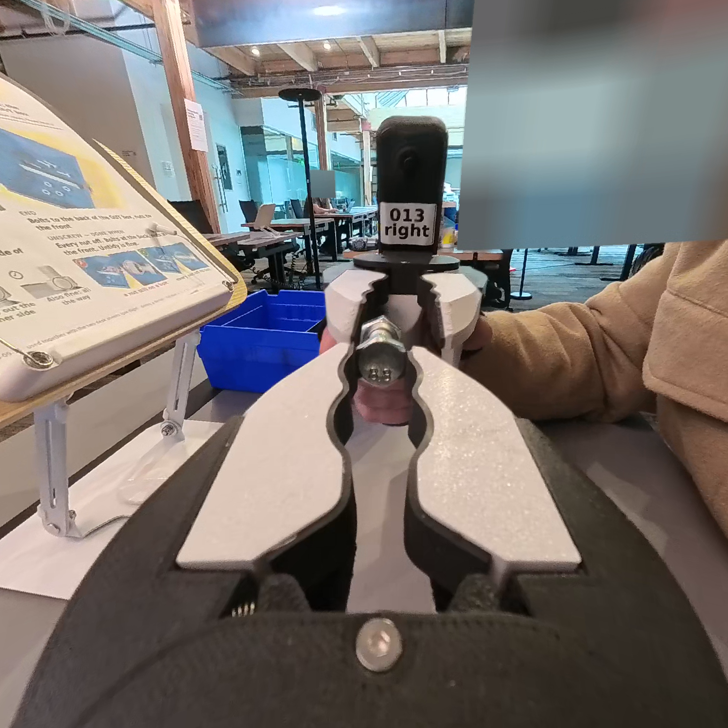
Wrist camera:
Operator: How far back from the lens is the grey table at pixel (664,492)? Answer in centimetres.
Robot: 33.6 cm.
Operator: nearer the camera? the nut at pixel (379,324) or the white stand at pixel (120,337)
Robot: The nut.
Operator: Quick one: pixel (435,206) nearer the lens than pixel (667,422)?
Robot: Yes.
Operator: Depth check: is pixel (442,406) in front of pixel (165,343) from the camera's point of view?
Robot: Yes.
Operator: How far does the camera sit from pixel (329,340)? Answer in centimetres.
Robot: 25.6 cm.
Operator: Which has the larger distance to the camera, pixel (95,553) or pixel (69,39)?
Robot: Pixel (69,39).
